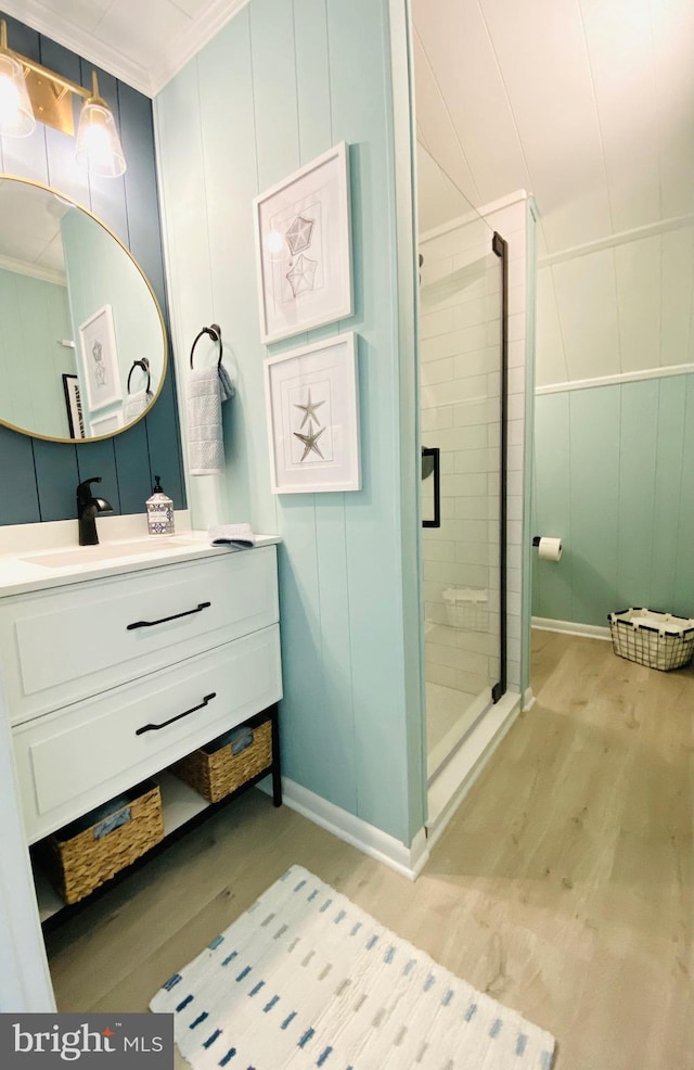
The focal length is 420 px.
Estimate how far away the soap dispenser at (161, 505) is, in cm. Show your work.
Edges: (156, 475), (162, 534)
True size ≈ 21.6 cm
Size in pixels = √((162 - 156)² + (534 - 475)²) = 59 px
Distance from the camera = focal length · true size / size in pixels = 420 · 21.6 / 59 = 153.8 cm
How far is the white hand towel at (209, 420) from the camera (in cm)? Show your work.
Edges: (210, 366), (209, 475)
True size ≈ 35.6 cm
Size in pixels = √((210 - 209)² + (475 - 366)²) = 109 px
Distance from the camera = focal length · true size / size in pixels = 420 · 35.6 / 109 = 137.2 cm
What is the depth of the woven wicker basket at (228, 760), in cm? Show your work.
Edges: (178, 779), (270, 719)
True size ≈ 34.9 cm
Size in pixels = √((270 - 178)² + (779 - 719)²) = 110 px
Distance from the camera = focal length · true size / size in pixels = 420 · 34.9 / 110 = 133.3 cm
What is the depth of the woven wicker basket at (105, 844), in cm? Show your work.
Edges: (53, 878), (162, 811)
True size ≈ 31.5 cm
Size in pixels = √((162 - 53)² + (878 - 811)²) = 128 px
Distance from the camera = focal length · true size / size in pixels = 420 · 31.5 / 128 = 103.4 cm
